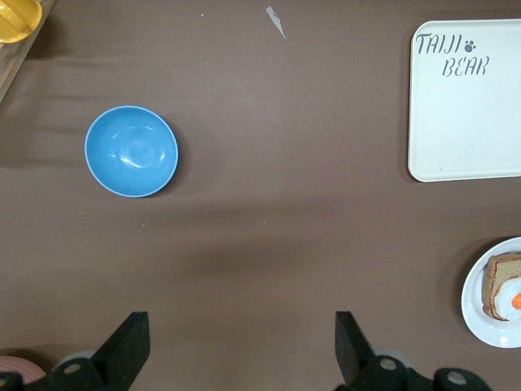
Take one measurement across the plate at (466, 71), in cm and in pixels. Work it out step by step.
Real size ≈ 26.3 cm
Opposite edges: (464, 20), (464, 178)
Size in pixels = 178 − 20 = 158 px
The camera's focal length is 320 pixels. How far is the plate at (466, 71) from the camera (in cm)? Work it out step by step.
Distance = focal length × real size / size in pixels = 320 × 26.3 / 158 = 53.3 cm
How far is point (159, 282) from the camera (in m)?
0.553
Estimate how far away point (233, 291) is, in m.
0.567
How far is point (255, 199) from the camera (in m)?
0.541
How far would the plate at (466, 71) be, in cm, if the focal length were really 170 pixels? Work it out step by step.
Distance = focal length × real size / size in pixels = 170 × 26.3 / 158 = 28.3 cm
